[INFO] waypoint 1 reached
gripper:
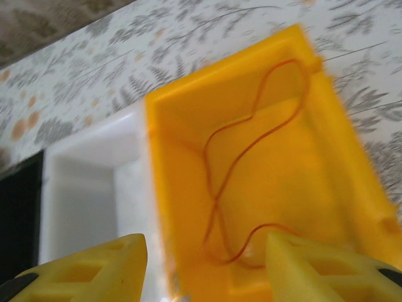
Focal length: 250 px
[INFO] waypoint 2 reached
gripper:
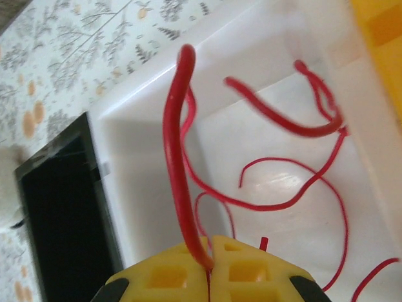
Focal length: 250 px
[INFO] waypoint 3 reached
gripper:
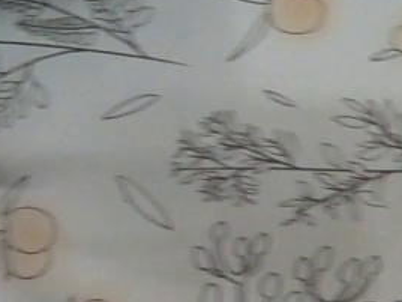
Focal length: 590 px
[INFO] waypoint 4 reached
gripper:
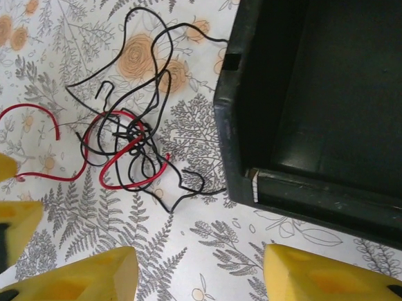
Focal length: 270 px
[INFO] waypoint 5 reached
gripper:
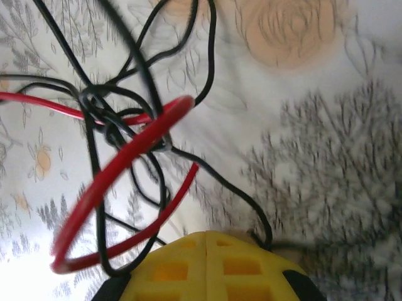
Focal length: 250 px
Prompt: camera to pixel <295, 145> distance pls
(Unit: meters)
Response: About 0.076m.

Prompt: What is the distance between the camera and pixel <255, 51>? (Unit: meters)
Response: 0.077m or so.

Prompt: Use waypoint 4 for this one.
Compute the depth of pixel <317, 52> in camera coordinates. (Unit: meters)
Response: I'd say 0.166m.

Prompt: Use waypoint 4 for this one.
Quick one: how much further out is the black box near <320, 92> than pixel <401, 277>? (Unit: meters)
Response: 0.027m.

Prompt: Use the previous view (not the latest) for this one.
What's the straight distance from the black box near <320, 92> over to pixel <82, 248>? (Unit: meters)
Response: It's about 0.213m.

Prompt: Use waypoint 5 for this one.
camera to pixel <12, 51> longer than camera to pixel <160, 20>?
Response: yes

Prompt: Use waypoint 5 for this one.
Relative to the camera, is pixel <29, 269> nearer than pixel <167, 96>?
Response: no

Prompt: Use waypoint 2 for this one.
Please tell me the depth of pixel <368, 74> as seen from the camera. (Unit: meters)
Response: Looks like 0.064m.

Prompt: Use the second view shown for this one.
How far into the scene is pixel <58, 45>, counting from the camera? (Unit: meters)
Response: Depth: 0.302m.

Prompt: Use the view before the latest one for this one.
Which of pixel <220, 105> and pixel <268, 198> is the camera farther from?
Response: My answer is pixel <268, 198>.

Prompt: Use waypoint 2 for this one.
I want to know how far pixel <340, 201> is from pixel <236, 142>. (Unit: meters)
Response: I'd say 0.072m.

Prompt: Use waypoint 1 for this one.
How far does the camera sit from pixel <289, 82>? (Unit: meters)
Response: I'd estimate 0.188m.

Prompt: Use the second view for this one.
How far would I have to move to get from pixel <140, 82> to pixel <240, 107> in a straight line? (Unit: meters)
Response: Best guess: 0.077m.

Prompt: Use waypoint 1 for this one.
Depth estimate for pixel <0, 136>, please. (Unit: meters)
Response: Estimated at 0.443m.

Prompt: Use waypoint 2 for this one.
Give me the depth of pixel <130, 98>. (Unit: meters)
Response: It's 0.120m away.

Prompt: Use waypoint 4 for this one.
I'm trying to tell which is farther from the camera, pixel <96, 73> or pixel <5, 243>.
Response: Pixel <96, 73>.

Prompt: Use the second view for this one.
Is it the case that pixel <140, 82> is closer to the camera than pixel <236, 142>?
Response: yes

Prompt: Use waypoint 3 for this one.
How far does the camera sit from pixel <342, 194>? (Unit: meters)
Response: 0.110m.

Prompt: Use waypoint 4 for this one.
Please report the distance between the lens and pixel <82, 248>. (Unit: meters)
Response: Looks like 0.220m.

